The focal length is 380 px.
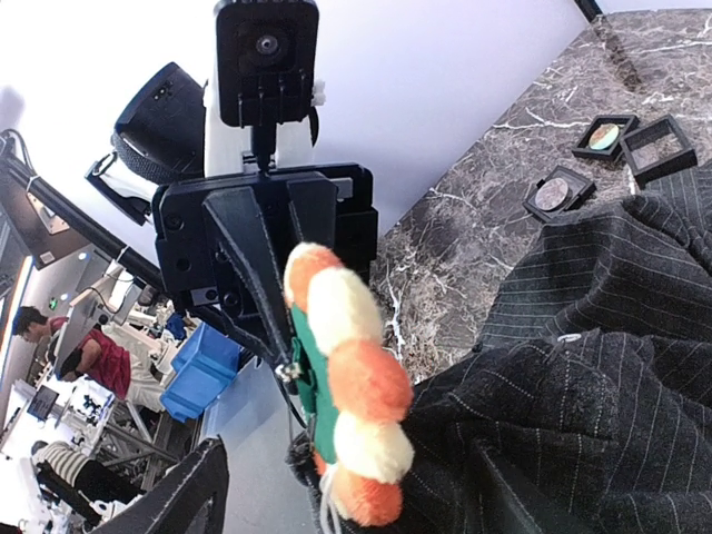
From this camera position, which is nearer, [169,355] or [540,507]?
[540,507]

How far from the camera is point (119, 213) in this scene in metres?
0.648

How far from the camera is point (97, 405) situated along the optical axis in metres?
2.608

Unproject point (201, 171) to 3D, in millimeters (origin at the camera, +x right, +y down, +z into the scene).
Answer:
(-83, -55, 205)

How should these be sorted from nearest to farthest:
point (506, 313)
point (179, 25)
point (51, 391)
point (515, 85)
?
1. point (506, 313)
2. point (179, 25)
3. point (515, 85)
4. point (51, 391)

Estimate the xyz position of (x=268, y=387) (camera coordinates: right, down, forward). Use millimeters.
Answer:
(-138, 216, 653)

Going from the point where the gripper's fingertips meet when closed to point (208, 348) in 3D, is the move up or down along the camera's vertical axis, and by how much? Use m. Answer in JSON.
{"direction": "down", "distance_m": 0.126}

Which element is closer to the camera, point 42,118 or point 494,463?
point 494,463

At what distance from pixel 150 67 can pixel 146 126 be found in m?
0.490

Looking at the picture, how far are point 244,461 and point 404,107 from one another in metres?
0.647

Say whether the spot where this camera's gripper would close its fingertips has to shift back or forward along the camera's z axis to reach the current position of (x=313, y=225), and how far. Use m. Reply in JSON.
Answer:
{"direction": "forward", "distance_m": 0.038}

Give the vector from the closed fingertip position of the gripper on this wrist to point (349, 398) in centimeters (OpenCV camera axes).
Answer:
(0.0, -2.9, -3.1)

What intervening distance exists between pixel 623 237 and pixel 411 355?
0.938 feet

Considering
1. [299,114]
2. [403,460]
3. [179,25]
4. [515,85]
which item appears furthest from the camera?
[515,85]

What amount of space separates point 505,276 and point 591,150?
0.182m

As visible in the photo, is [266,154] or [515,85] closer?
[266,154]

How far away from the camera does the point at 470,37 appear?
54.9cm

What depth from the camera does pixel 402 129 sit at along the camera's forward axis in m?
0.617

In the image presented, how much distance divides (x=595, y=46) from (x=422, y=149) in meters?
0.371

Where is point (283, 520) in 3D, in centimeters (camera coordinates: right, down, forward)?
(-7.7, 31.1, 39.5)

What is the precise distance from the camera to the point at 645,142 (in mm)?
299

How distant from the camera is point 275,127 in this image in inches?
5.86

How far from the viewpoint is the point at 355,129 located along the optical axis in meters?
0.613

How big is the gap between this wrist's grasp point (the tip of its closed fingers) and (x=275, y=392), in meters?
0.567

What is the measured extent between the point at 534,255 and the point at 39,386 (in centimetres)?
362.9

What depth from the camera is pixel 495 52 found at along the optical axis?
0.562 metres

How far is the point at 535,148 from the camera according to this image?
467 mm
